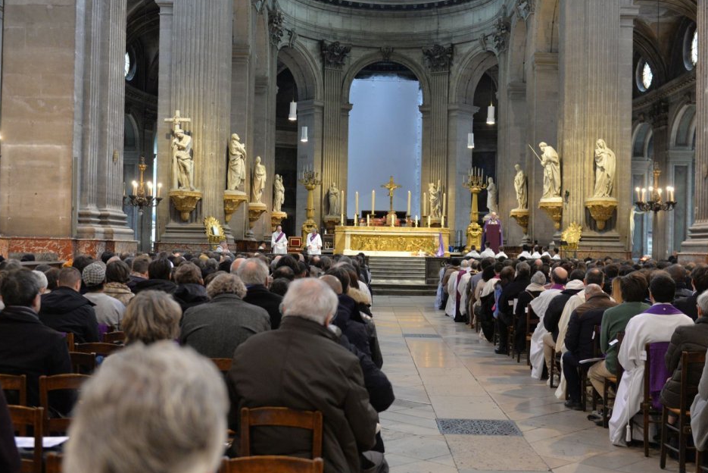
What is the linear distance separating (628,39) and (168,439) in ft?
79.7

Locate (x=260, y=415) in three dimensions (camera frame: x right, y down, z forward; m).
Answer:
(-0.40, 0.75, 3.63)

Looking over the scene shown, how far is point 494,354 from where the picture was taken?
13498mm

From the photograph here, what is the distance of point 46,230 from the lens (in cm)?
1349

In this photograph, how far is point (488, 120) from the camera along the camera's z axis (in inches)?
1529

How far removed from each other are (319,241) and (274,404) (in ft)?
75.9

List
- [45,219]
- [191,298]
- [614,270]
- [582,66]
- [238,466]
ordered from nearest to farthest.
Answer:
1. [238,466]
2. [191,298]
3. [614,270]
4. [45,219]
5. [582,66]

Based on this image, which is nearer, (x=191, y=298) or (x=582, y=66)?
(x=191, y=298)

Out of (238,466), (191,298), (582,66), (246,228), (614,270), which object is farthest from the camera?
(246,228)

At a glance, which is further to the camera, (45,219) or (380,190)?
(380,190)

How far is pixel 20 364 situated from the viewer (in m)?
4.50

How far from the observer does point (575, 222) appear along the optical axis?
23.3 metres

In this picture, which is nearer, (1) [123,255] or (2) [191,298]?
(2) [191,298]

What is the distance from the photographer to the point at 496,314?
45.2 feet

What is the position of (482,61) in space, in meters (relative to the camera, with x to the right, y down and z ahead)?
(6.06, -8.26, 40.17)

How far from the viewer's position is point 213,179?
23.5 meters

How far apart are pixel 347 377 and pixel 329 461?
39 centimetres

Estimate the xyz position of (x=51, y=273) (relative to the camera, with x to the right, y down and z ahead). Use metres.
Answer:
(-2.81, 0.34, 8.06)

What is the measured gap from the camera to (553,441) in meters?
7.43

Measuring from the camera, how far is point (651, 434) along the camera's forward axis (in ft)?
24.2

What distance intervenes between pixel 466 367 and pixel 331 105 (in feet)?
97.5

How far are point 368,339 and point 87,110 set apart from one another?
32.2 feet

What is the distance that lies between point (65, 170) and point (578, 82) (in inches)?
590
